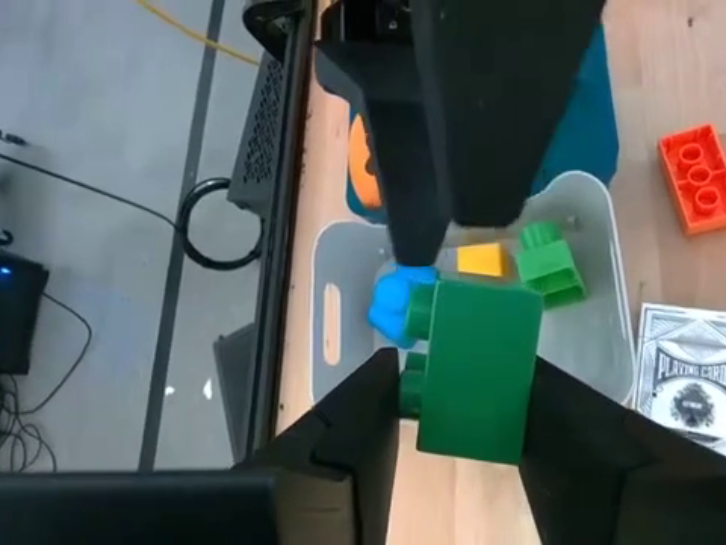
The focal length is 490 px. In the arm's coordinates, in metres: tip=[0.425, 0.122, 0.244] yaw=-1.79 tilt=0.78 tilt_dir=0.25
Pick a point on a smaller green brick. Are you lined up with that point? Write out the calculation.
Smaller green brick: pixel (552, 265)
Going straight down, the gripper lands at: (447, 363)
Error right in the image ≈ 0.005 m
Error up in the image ≈ 0.081 m
Image right, in the arm's axes = (cos(yaw), sin(yaw)) = (cos(-1.79), sin(-1.79)) = (-0.217, -0.976)
Image up, in the arm's axes = (-sin(yaw), cos(yaw)) = (0.976, -0.217)
Move = error right × image right + error up × image up = 0.005 × (-0.217, -0.976) + 0.081 × (0.976, -0.217) = (0.078, -0.022) m
Goal = tip + move = (0.425, 0.122) + (0.078, -0.022) = (0.503, 0.100) m
Distance to move = √(0.078² + (-0.022)²) = 0.081 m
Lined up (within 0.02 m)? 0.081 ≥ 0.02, so no
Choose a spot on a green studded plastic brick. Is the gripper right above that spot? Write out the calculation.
Green studded plastic brick: pixel (477, 371)
Going straight down, the gripper lands at: (447, 363)
Error right in the image ≈ 0.012 m
Error up in the image ≈ -0.005 m
Image right, in the arm's axes = (cos(yaw), sin(yaw)) = (cos(-1.79), sin(-1.79)) = (-0.217, -0.976)
Image up, in the arm's axes = (-sin(yaw), cos(yaw)) = (0.976, -0.217)
Move = error right × image right + error up × image up = 0.012 × (-0.217, -0.976) + (-0.005) × (0.976, -0.217) = (-0.007, -0.011) m
Goal = tip + move = (0.425, 0.122) + (-0.007, -0.011) = (0.418, 0.111) m
Distance to move = √((-0.007)² + (-0.011)²) = 0.013 m
Lined up (within 0.02 m)? 0.013 < 0.02, so yes
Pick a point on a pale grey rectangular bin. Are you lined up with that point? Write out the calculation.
Pale grey rectangular bin: pixel (598, 327)
Going straight down, the gripper lands at: (447, 363)
Error right in the image ≈ 0.023 m
Error up in the image ≈ 0.056 m
Image right, in the arm's axes = (cos(yaw), sin(yaw)) = (cos(-1.79), sin(-1.79)) = (-0.217, -0.976)
Image up, in the arm's axes = (-sin(yaw), cos(yaw)) = (0.976, -0.217)
Move = error right × image right + error up × image up = 0.023 × (-0.217, -0.976) + 0.056 × (0.976, -0.217) = (0.050, -0.035) m
Goal = tip + move = (0.425, 0.122) + (0.050, -0.035) = (0.475, 0.087) m
Distance to move = √(0.050² + (-0.035)²) = 0.061 m
Lined up (within 0.02 m)? 0.061 ≥ 0.02, so no
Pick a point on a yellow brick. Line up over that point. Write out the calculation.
Yellow brick: pixel (481, 261)
Going straight down, the gripper lands at: (447, 363)
Error right in the image ≈ -0.044 m, after correcting for the viewing angle (in raw pixels, the point is right of the landing spot)
Error up in the image ≈ 0.103 m
Image right, in the arm's axes = (cos(yaw), sin(yaw)) = (cos(-1.79), sin(-1.79)) = (-0.217, -0.976)
Image up, in the arm's axes = (-sin(yaw), cos(yaw)) = (0.976, -0.217)
Move = error right × image right + error up × image up = -0.044 × (-0.217, -0.976) + 0.103 × (0.976, -0.217) = (0.110, 0.021) m
Goal = tip + move = (0.425, 0.122) + (0.110, 0.021) = (0.535, 0.143) m
Distance to move = √(0.110² + 0.021²) = 0.112 m
Already lined up (within 0.02 m)? 0.112 ≥ 0.02, so no
